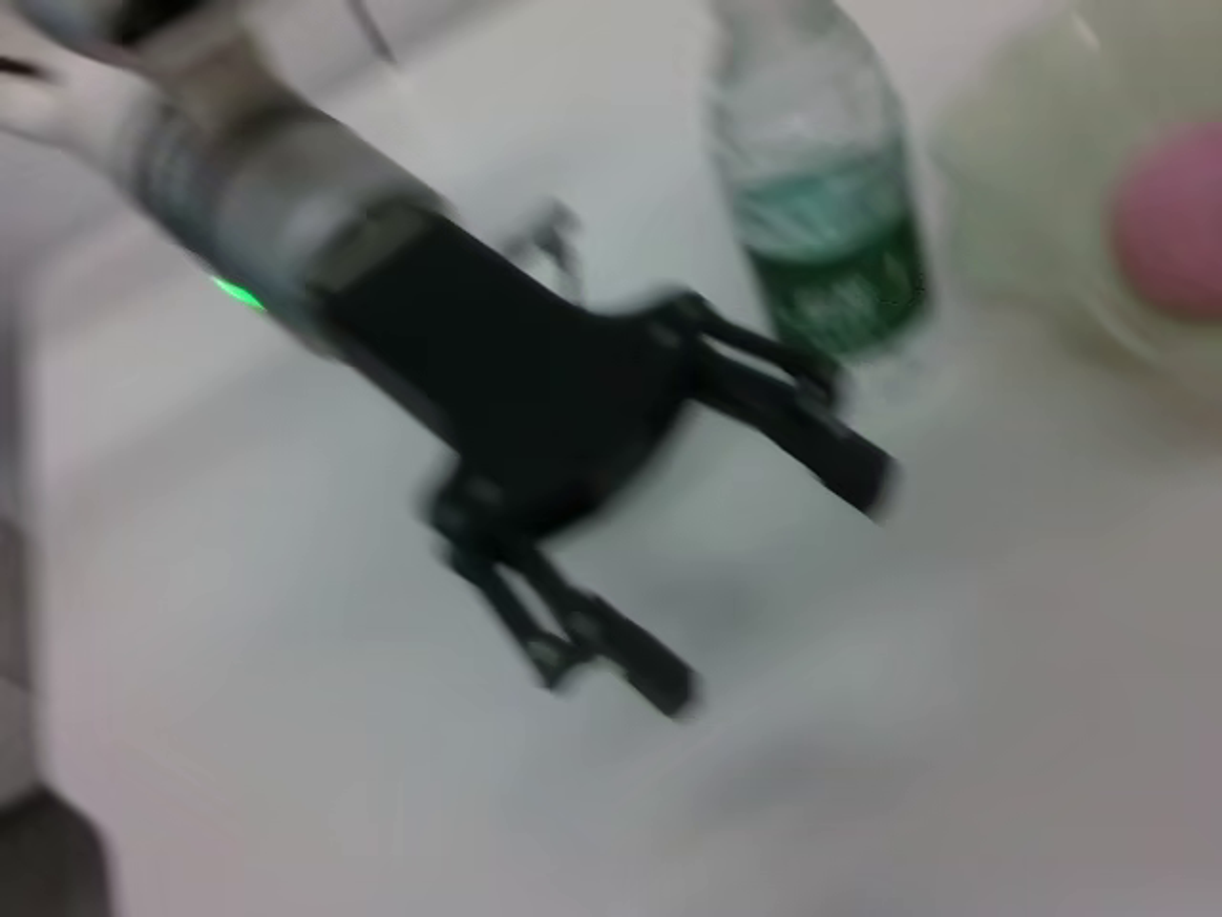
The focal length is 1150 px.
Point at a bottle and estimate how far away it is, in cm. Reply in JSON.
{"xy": [808, 115], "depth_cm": 33.6}
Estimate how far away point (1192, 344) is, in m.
0.37
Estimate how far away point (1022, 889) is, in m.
0.31
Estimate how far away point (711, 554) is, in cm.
42.0
